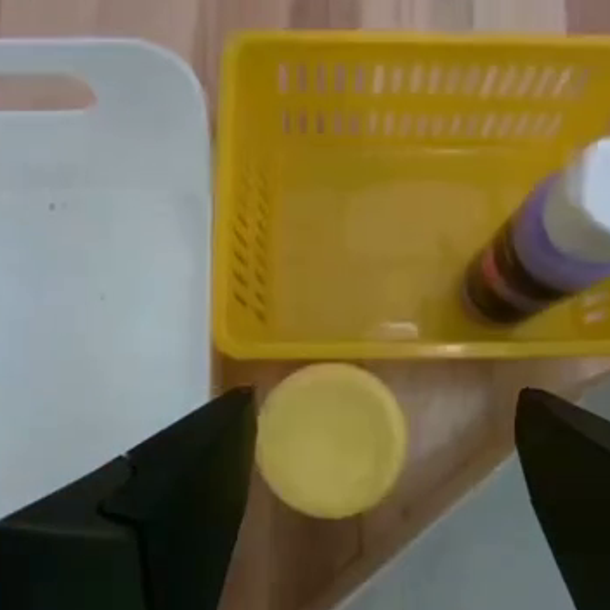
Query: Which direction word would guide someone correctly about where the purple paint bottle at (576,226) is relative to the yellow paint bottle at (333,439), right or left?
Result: right
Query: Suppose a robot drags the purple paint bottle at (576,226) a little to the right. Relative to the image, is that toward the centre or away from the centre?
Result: away from the centre
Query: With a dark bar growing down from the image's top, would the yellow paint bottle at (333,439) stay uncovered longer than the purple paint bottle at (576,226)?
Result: yes
